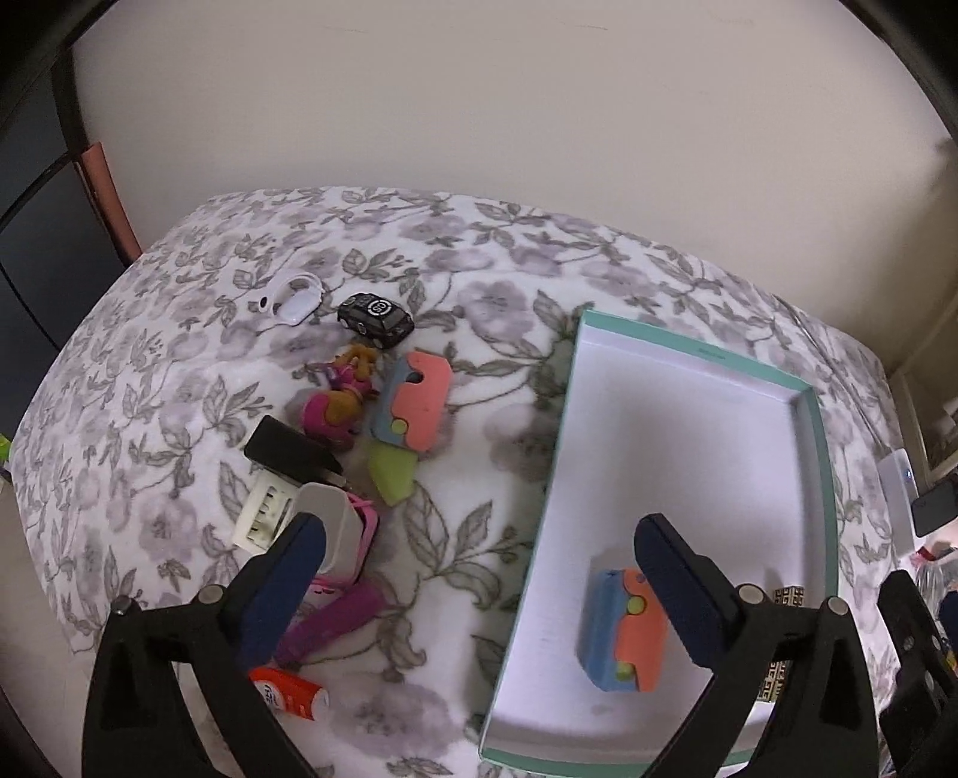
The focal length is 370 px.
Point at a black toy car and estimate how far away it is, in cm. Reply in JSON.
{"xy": [375, 319], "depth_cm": 26.4}
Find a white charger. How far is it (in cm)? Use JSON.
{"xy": [342, 525], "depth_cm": 15.3}
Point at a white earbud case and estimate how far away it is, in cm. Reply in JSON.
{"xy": [296, 297], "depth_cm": 30.7}
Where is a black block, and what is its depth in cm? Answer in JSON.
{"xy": [287, 449], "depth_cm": 19.2}
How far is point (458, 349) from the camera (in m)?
0.278
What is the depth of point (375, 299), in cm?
27.4
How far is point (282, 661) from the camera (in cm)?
15.6
